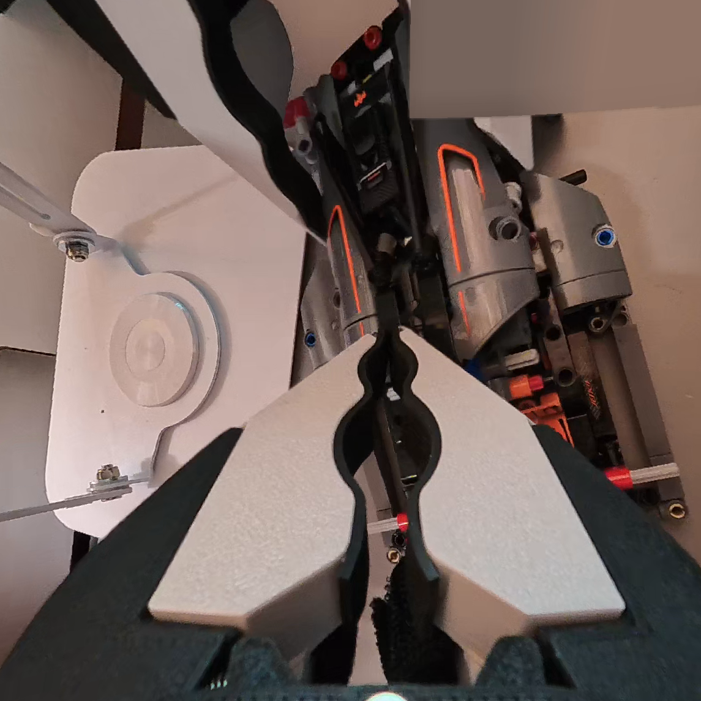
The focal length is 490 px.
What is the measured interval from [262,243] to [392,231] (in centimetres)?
11.8

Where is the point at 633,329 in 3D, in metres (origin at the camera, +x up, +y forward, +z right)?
(0.007, 0.172, 0.104)

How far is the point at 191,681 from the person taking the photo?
0.182ft

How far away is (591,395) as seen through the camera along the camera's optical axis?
16.2cm

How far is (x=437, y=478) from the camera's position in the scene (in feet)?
0.27

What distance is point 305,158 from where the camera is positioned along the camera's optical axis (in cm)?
19.0

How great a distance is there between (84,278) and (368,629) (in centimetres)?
25.9

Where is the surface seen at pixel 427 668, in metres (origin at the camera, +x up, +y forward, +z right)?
(-0.094, 0.137, 0.023)

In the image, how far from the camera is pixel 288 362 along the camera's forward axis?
0.25 metres

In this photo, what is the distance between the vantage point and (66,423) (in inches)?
12.43

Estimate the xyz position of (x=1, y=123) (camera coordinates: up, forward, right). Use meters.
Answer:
(0.151, 0.369, -0.234)

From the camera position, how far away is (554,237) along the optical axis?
0.15 meters

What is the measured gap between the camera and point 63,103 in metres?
0.34

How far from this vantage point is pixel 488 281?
0.457 feet
